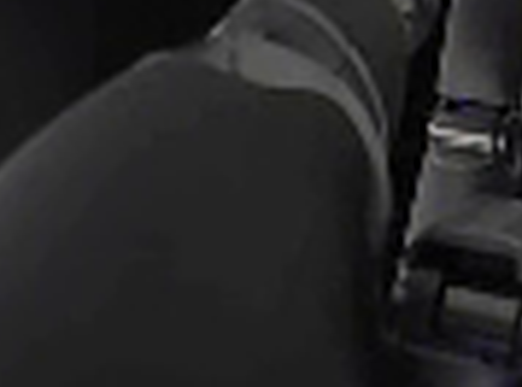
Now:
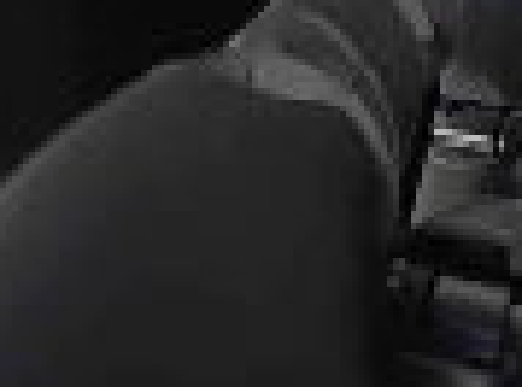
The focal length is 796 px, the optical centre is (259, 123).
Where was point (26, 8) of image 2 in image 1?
[60, 27]
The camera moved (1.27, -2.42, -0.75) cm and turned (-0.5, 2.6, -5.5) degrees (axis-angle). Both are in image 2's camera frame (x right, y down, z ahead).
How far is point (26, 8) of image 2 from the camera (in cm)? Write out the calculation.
In image 1: (60, 27)
Lens distortion: too large to triangulate
Estimated depth ≈ 149.4 cm
